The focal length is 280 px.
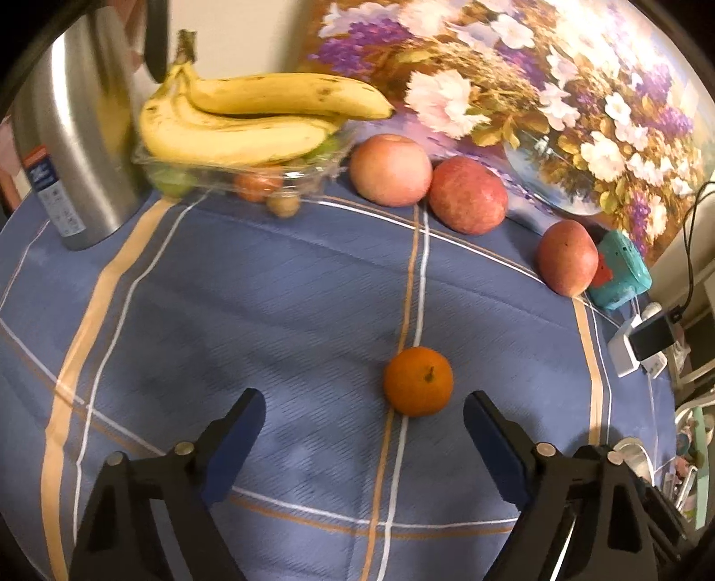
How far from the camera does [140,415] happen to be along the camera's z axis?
0.113m

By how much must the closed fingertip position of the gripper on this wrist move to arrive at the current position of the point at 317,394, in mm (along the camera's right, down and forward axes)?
(-24, 10, 17)

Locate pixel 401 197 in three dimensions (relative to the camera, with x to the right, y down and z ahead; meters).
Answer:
(0.033, -0.098, 0.215)

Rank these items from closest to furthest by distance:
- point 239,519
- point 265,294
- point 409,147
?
point 239,519
point 265,294
point 409,147

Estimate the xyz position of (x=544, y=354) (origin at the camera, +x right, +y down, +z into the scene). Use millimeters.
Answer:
(157, 35, 196)

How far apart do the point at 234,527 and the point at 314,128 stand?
0.260 m

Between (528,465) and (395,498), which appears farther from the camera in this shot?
(395,498)

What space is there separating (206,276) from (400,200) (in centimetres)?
16.5

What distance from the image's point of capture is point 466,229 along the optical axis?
0.747 feet

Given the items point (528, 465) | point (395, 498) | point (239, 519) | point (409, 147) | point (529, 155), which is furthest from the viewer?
point (529, 155)

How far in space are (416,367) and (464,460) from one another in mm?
74

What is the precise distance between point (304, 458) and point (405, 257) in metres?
0.156

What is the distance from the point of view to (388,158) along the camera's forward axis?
0.193 meters

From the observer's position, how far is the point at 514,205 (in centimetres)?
26.8

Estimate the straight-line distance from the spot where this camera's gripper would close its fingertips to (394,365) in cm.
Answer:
2.4

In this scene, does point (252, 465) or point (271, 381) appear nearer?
point (252, 465)

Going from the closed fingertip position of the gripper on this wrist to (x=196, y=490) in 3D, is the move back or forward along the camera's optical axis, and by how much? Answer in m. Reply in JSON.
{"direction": "back", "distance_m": 0.078}

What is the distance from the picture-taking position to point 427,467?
14.1 centimetres

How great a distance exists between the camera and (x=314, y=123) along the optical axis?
16.8 centimetres

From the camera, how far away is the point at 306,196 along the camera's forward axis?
20.6cm

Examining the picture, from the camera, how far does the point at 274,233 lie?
0.623 ft

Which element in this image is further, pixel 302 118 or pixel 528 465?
pixel 302 118

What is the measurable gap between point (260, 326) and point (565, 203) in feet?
1.151

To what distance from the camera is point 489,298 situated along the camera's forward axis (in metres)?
0.208

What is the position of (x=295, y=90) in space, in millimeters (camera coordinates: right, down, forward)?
(-48, -163, 145)

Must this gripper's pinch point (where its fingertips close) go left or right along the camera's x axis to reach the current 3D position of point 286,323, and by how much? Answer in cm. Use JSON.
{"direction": "left", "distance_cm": 4.5}

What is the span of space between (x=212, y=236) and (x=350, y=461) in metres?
0.180
